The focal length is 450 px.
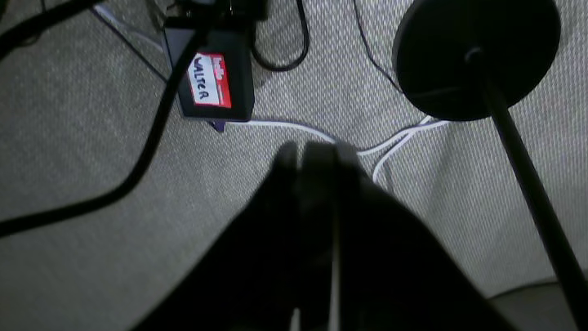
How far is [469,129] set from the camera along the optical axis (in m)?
0.711

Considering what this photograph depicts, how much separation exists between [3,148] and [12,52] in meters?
0.200

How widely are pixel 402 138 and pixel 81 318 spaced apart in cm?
93.7

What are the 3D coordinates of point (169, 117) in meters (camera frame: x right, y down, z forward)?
(-0.193, -0.072, 0.729)

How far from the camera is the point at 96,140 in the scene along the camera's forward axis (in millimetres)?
773

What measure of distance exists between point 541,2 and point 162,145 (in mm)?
585

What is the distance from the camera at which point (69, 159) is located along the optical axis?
807mm

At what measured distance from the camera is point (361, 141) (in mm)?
737

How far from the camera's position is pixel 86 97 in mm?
720

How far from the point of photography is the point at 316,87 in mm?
676

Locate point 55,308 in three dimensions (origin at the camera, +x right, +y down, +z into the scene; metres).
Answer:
(-0.590, 0.357, 1.116)

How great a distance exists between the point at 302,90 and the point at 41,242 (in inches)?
25.81

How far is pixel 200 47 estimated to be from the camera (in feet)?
1.854

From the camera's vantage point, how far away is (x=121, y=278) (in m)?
1.023

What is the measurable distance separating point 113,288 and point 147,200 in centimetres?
32.9

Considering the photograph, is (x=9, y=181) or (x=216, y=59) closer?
(x=216, y=59)

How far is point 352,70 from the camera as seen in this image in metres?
0.652

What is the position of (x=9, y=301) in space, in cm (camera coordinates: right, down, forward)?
(-68.7, 33.1, 109.8)

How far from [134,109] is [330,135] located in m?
0.309

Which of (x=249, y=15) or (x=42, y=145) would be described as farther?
(x=42, y=145)
